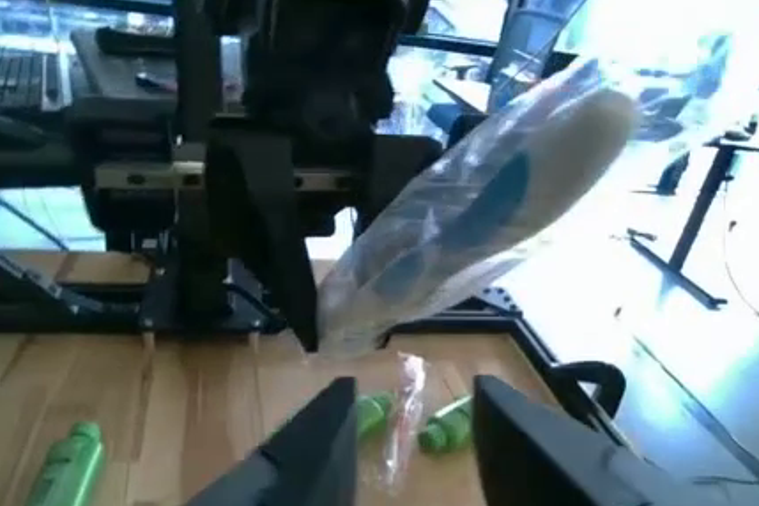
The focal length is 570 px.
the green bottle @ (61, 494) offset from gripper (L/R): 0.223m left.
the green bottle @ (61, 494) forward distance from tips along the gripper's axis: 0.221m.
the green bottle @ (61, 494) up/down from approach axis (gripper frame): 0.210m down.
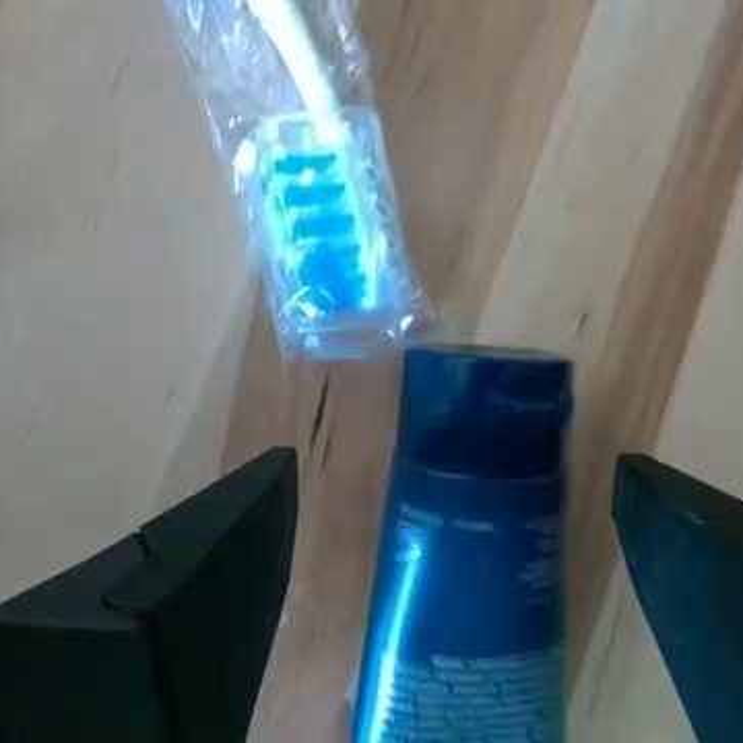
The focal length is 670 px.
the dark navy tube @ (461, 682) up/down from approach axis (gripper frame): 0.024m down.
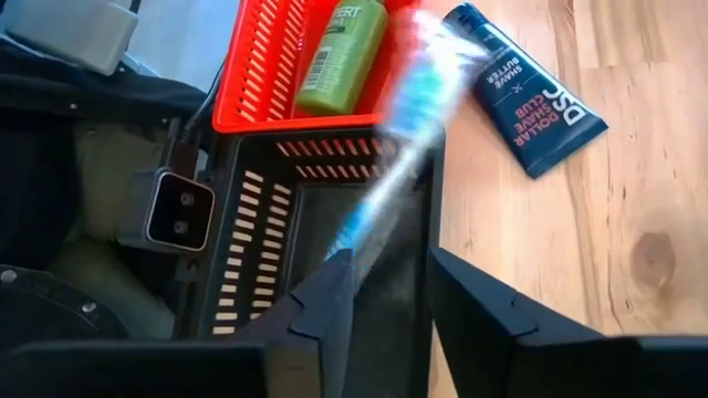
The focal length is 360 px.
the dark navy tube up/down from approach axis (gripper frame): 0.026m up.
